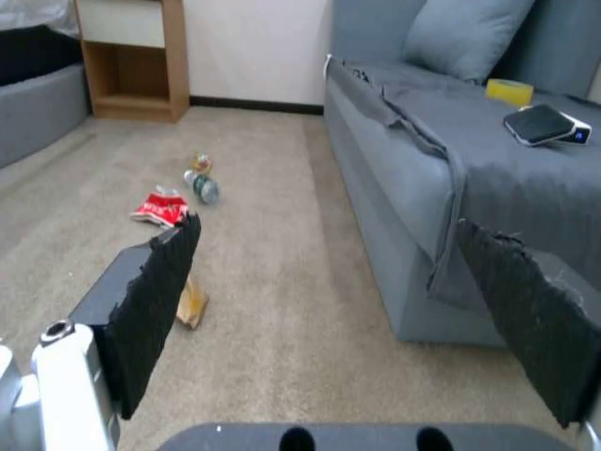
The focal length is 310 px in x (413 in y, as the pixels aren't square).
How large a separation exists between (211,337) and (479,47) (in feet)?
3.684

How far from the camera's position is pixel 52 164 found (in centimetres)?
110.4

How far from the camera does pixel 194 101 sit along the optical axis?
184.8 cm

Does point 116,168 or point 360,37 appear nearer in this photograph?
point 116,168

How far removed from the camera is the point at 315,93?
187.4cm

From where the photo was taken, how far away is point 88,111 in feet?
4.887

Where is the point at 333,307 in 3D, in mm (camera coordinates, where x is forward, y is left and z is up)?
(696, -74, -138)

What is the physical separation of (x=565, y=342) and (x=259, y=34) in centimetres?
189.4

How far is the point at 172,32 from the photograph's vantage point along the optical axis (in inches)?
59.49

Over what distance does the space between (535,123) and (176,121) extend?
151.2 cm

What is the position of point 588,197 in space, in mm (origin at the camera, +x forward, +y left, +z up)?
(465, -443, 34)

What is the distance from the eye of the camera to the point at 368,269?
2.659 ft

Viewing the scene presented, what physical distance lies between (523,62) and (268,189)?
998mm

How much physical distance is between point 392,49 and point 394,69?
52.4 centimetres

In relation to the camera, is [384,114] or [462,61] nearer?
[384,114]

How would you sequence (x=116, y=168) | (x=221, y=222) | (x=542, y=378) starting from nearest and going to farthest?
(x=542, y=378)
(x=221, y=222)
(x=116, y=168)

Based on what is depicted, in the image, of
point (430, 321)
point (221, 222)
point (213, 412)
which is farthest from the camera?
point (221, 222)

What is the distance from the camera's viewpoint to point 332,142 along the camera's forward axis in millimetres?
1420

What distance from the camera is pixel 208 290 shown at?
0.700m

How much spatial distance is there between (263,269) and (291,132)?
954 millimetres

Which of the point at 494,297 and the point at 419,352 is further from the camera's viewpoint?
the point at 419,352

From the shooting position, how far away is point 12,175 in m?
1.017

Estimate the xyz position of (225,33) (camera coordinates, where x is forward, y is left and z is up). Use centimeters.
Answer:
(173.0, 42.9, 82.8)
